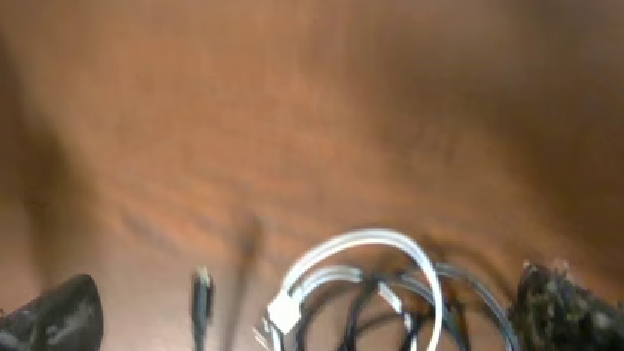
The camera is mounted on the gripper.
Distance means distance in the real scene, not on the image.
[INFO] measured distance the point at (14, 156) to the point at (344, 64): 0.213 meters
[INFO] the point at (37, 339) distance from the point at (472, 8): 0.292 meters
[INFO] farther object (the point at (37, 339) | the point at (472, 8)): the point at (472, 8)
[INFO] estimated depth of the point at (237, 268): 0.277 meters
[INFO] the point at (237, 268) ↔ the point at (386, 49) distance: 0.157 meters
